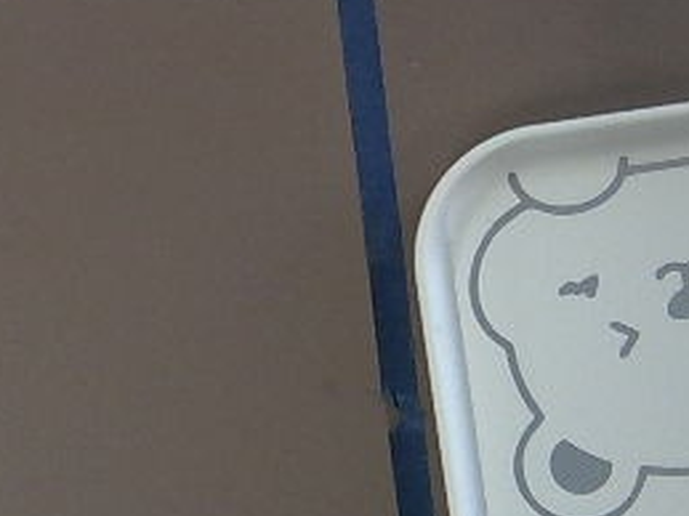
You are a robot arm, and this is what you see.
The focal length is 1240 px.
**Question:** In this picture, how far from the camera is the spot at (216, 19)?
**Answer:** 33.7 cm

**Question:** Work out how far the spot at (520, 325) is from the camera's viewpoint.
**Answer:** 34.2 cm

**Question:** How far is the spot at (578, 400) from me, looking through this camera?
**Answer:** 34.3 cm

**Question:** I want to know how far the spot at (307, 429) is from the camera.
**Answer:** 34.3 cm

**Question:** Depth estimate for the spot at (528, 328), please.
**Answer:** 34.2 cm

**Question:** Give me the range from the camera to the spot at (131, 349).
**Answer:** 34.0 cm

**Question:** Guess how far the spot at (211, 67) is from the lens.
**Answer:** 33.7 cm

